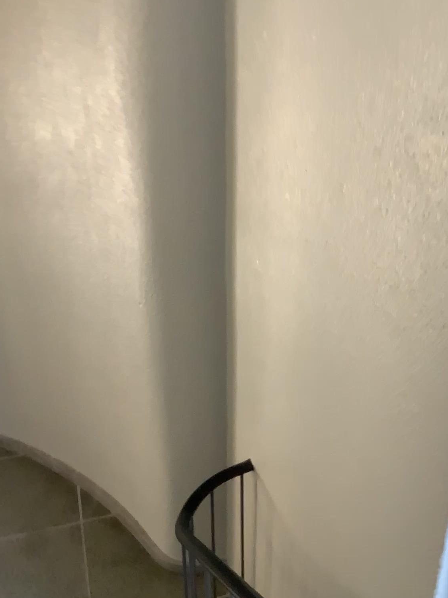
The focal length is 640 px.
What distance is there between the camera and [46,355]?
3.48 metres

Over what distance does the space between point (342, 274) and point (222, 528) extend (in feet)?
5.56

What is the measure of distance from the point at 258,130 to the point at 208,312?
0.87 meters

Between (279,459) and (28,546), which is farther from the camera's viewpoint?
(28,546)

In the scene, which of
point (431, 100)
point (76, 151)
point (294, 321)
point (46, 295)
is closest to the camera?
point (431, 100)

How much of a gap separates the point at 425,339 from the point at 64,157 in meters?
2.05

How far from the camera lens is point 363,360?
1414 millimetres

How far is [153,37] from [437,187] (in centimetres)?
140

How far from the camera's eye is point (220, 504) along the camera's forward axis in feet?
8.92

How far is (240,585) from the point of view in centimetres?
163

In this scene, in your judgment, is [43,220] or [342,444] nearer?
[342,444]

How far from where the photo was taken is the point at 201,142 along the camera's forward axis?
2270 millimetres

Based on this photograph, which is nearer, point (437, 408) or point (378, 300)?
point (437, 408)

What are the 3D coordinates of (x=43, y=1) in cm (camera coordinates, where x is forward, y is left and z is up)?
(252, 70, 115)

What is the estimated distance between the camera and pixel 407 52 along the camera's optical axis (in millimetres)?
1092

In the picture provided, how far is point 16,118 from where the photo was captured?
293 cm

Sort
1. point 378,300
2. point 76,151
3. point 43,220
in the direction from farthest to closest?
point 43,220
point 76,151
point 378,300

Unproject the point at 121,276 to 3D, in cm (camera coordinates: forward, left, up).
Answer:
(270, 43, 9)

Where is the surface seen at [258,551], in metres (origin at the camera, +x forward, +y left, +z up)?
(2.48, -0.14, -0.99)

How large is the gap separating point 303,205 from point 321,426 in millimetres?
589

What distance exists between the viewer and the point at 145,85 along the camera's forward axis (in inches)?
86.4

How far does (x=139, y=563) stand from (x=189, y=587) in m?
1.30

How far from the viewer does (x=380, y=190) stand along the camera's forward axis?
125cm
